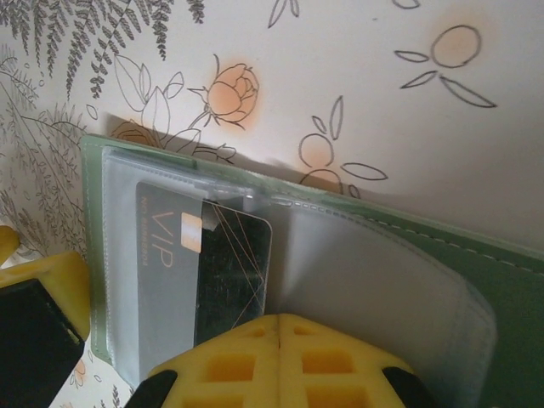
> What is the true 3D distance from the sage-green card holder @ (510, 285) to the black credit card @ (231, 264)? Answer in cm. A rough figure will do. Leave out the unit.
7
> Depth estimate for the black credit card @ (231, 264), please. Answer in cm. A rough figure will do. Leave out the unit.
10
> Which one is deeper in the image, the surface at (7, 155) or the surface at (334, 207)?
surface at (7, 155)
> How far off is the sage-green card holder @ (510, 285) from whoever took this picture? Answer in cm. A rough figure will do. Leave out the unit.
7
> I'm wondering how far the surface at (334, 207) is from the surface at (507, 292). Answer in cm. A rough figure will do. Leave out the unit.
4
